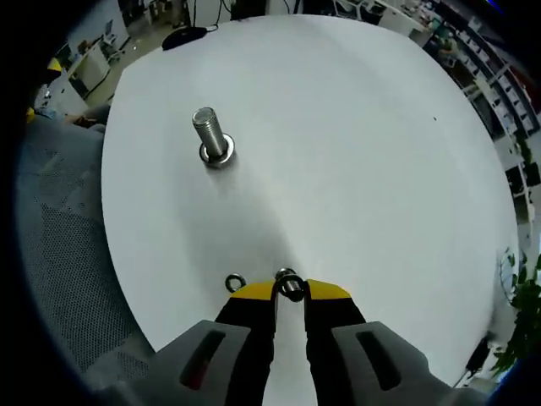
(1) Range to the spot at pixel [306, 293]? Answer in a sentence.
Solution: The distance between the lens and the spot at pixel [306, 293] is 9.0 centimeters.
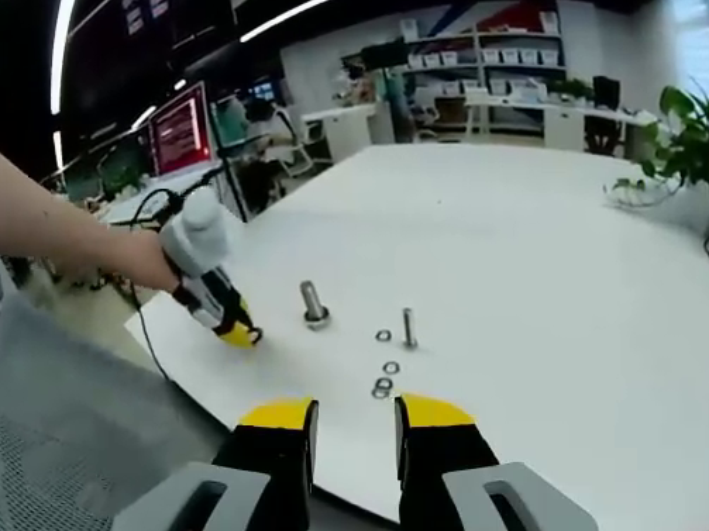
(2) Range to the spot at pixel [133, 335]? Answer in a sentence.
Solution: The distance between the lens and the spot at pixel [133, 335] is 46.5 centimeters.
